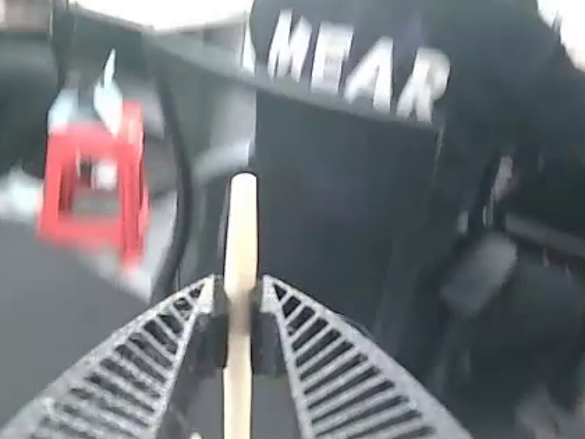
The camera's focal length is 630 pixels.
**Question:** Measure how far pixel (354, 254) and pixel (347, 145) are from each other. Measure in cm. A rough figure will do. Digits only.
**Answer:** 15

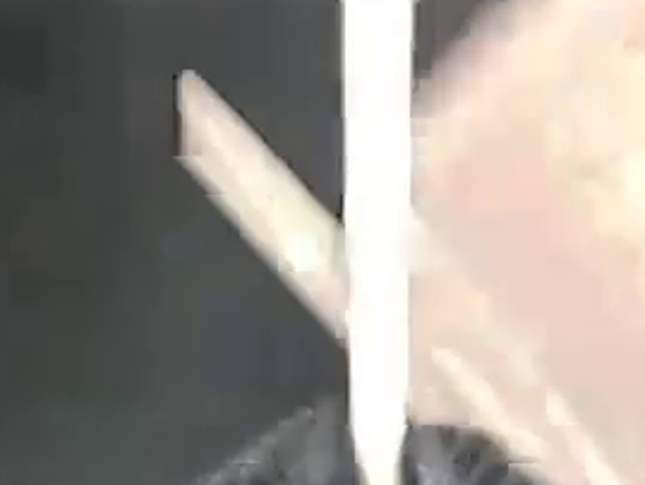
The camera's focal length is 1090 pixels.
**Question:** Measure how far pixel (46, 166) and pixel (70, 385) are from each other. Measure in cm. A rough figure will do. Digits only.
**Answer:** 5

